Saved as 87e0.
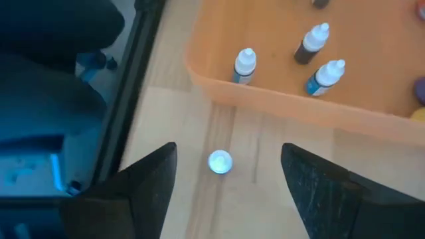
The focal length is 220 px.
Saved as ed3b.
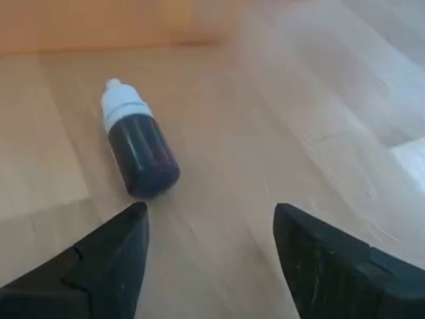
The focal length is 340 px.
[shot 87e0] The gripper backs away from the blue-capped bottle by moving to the left.
